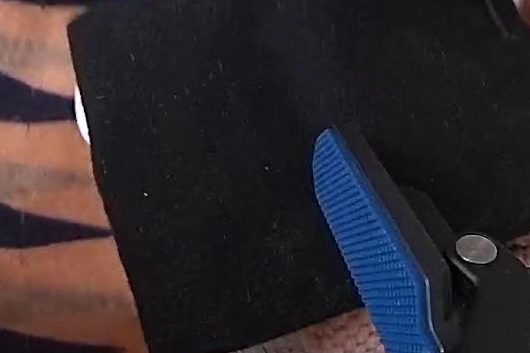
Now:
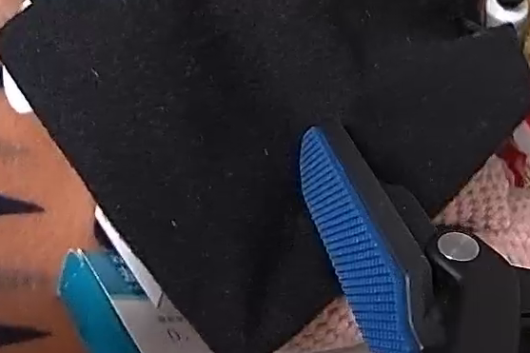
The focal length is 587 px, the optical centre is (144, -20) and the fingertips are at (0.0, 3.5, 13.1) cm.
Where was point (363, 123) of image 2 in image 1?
[427, 149]
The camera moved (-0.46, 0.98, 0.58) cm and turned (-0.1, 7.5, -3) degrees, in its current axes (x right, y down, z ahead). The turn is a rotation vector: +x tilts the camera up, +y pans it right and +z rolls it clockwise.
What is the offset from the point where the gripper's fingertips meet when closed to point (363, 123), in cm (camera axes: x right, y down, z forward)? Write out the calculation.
Same point in image 1: (427, 149)
Lens distortion: too large to triangulate
Depth ≈ 12.2 cm
Right of the camera ≈ 4.9 cm
Down from the camera ≈ 3.2 cm
Offset = (right, down, depth) - fingertips = (4.9, 3.2, 12.2) - (0.0, 3.5, 13.1) = (4.9, -0.3, -0.9) cm
Between the fingers? maybe
